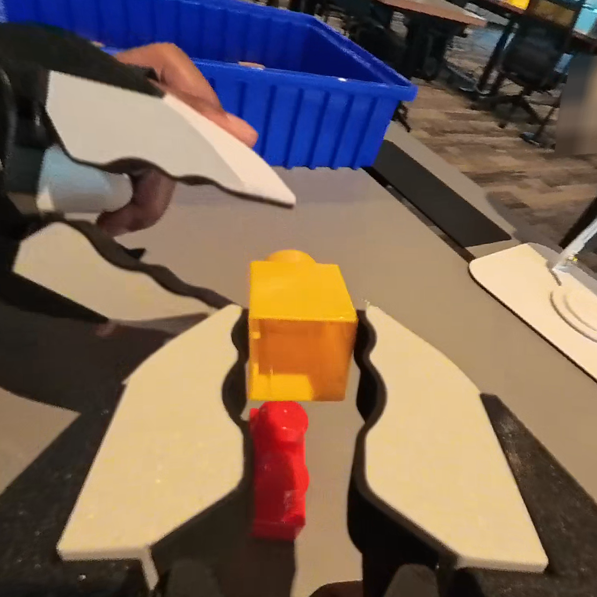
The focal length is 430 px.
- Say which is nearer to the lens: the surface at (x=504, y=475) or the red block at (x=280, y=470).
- the surface at (x=504, y=475)
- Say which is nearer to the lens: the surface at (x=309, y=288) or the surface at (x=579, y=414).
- the surface at (x=309, y=288)
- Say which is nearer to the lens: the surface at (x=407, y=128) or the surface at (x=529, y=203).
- the surface at (x=529, y=203)
